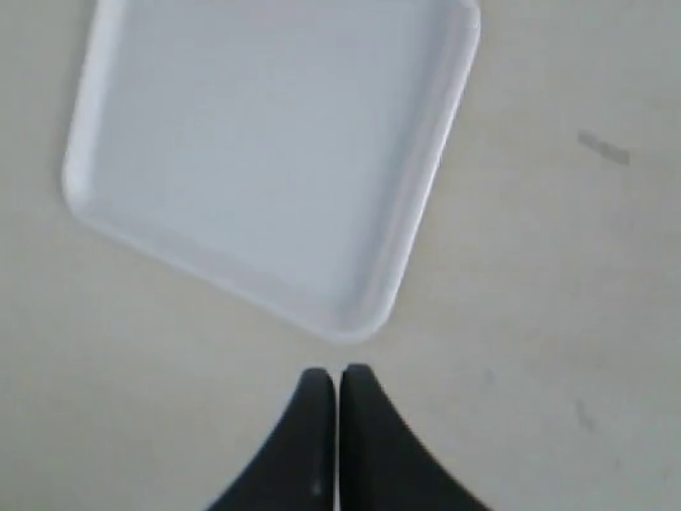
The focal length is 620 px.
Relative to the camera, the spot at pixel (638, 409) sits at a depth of 26 cm.
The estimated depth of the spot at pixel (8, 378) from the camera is 48 cm.
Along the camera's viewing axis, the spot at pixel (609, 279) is 26 cm out.
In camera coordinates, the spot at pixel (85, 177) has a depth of 43 cm.
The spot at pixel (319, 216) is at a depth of 33 cm.
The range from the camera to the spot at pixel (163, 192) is 39 cm.
